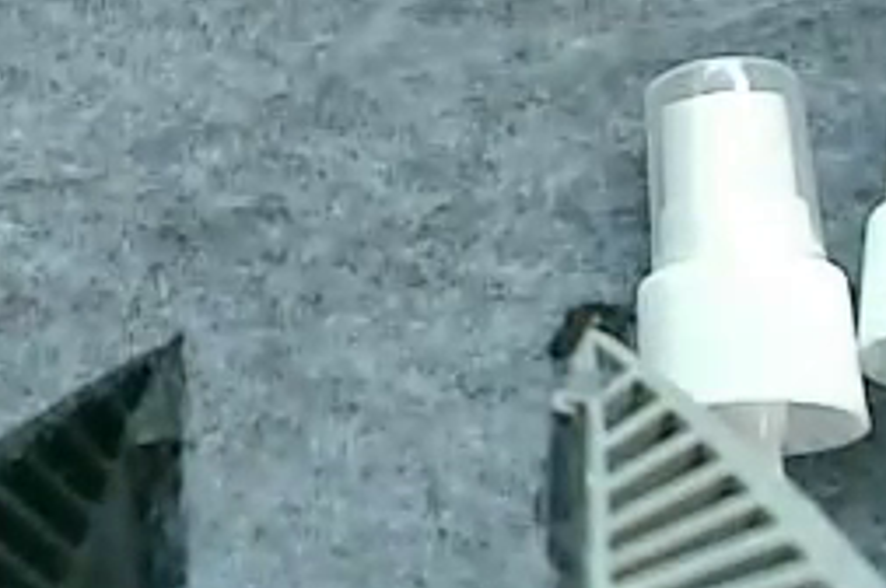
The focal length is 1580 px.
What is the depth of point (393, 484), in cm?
18.2
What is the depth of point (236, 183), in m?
0.201
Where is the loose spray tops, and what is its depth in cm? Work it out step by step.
Location: (747, 250)
Opposite edges: (645, 280), (824, 245)
Size in the image = √((824 − 645)² + (280 − 245)²) = 182 px
Real size ≈ 1.9 cm
Depth = focal length × real size / size in the image = 1580 × 1.9 / 182 = 16.5 cm
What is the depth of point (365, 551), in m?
0.179
